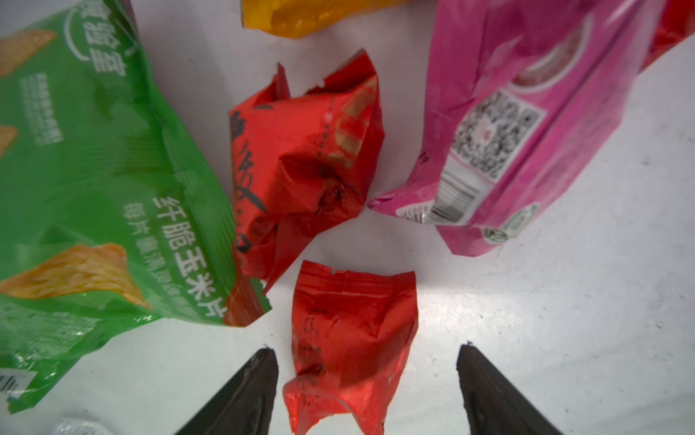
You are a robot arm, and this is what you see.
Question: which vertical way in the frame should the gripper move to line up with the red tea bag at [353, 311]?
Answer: Up.

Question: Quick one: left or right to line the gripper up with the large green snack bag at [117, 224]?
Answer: Left.

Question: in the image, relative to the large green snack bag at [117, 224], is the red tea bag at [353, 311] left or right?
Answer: Right.

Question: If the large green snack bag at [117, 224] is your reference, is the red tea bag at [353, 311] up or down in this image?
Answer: Down.

